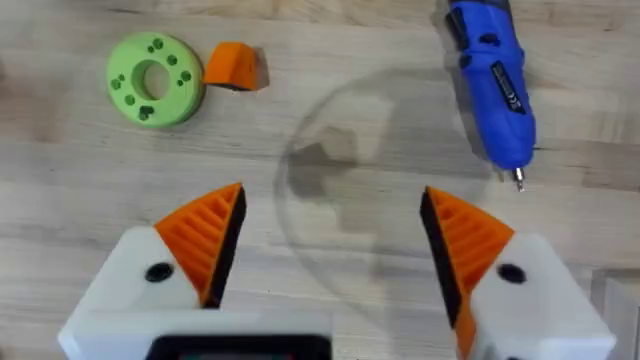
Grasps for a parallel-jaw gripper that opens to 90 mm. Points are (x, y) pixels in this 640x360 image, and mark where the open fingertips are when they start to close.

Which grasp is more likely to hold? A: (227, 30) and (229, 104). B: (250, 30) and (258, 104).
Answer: A

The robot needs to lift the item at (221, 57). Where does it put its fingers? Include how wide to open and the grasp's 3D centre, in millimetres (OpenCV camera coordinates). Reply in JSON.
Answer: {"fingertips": [[199, 56], [258, 78]], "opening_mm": 52, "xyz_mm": [-79, -89, 304]}

